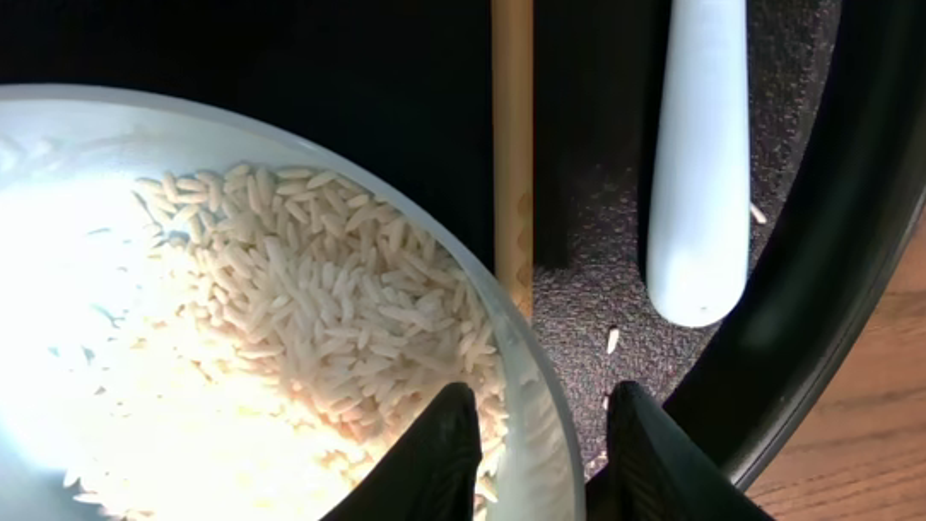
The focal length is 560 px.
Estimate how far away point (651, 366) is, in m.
0.127
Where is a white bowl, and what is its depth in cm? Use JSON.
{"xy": [197, 299], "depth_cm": 10.2}
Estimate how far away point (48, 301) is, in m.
0.101
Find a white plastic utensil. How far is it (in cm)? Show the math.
Position in the image: (703, 110)
Endpoints: (644, 117), (749, 117)
Apparent size = 749 − 644 = 105 px
Physical size ≈ 2.0 cm
Depth = focal length × physical size ÷ apparent size = 560 × 2.0 ÷ 105 = 10.7 cm
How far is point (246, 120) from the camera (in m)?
0.098
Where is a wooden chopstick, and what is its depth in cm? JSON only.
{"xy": [511, 77], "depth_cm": 10.5}
